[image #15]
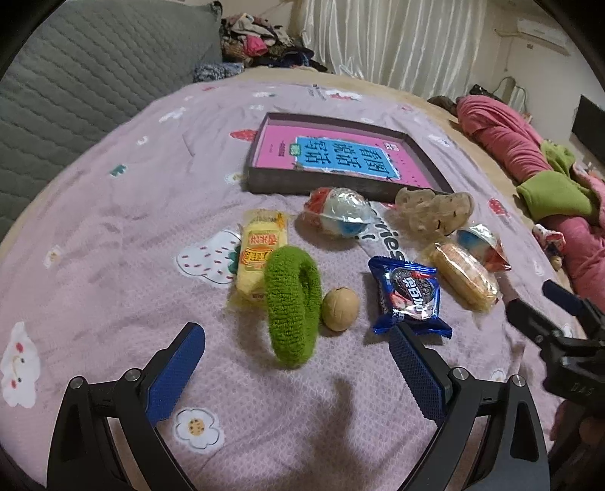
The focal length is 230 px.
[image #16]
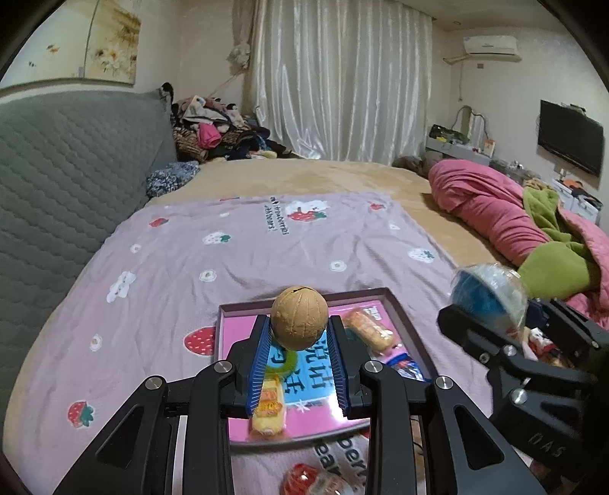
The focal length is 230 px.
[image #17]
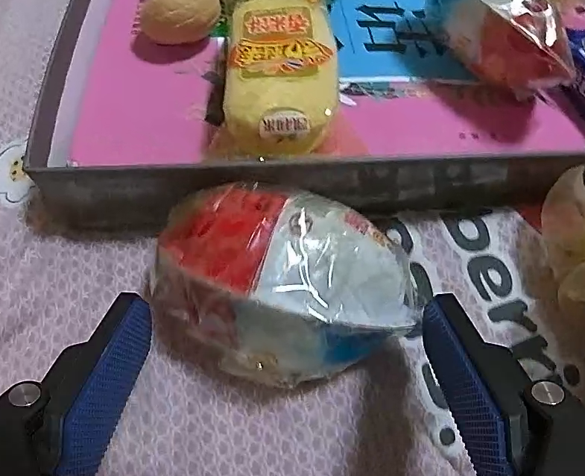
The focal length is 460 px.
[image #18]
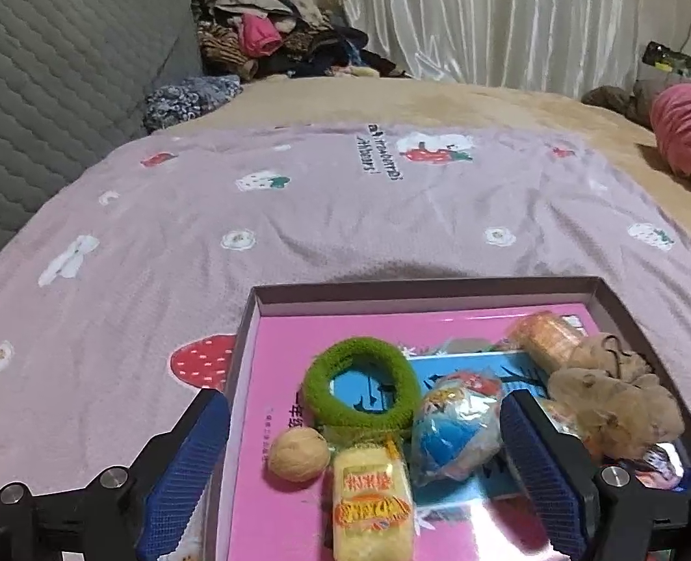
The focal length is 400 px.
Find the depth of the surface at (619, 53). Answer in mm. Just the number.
2055
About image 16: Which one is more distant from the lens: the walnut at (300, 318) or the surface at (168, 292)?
surface at (168, 292)
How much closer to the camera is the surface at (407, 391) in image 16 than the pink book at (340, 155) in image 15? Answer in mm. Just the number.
291
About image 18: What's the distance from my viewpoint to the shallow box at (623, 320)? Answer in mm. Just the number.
277
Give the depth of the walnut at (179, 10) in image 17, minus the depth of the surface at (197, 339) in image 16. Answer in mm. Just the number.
-175
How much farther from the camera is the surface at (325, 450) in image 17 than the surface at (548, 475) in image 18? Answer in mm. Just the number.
46
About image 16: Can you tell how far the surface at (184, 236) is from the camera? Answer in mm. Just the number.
575
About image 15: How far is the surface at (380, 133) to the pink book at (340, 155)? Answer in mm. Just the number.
158
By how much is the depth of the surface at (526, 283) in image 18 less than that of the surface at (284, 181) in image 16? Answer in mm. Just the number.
721
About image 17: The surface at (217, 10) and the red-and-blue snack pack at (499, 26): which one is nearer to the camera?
red-and-blue snack pack at (499, 26)
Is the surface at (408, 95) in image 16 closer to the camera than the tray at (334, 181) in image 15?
no
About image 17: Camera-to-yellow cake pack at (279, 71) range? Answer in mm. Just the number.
148
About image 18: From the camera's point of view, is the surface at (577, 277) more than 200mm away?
yes
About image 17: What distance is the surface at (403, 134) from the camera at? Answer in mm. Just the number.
174
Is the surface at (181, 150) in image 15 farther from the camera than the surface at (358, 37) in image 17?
yes
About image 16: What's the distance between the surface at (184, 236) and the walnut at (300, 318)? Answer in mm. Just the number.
571
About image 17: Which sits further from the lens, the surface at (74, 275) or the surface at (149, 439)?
surface at (74, 275)
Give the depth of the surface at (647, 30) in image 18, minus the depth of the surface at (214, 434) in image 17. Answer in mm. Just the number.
1778
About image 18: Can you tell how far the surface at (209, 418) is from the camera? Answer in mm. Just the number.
103
